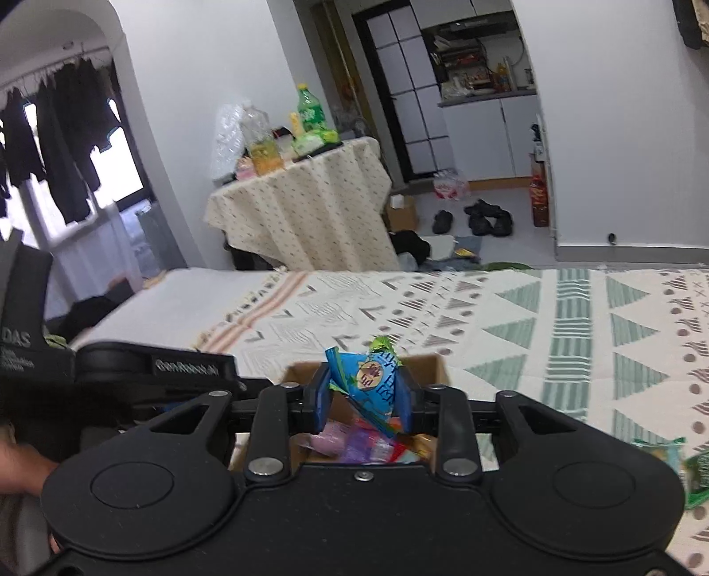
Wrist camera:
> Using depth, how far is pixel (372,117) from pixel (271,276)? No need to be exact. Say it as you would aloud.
nine feet
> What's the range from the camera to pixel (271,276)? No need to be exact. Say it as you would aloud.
three feet
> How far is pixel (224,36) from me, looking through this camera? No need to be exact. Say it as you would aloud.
four feet
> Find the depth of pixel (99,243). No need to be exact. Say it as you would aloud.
seven feet
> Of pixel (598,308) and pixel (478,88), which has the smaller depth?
pixel (598,308)
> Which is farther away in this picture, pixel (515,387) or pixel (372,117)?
pixel (372,117)
